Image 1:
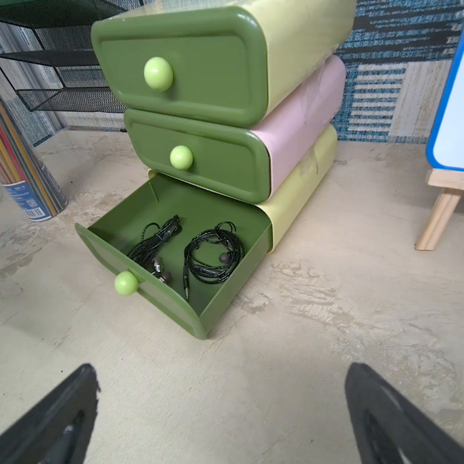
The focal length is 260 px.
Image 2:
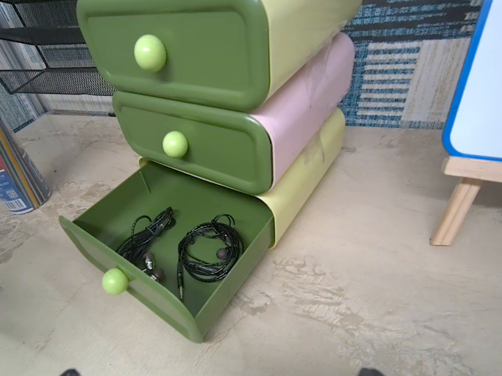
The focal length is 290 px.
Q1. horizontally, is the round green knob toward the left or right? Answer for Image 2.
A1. Left

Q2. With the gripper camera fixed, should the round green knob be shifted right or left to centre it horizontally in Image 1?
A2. Right

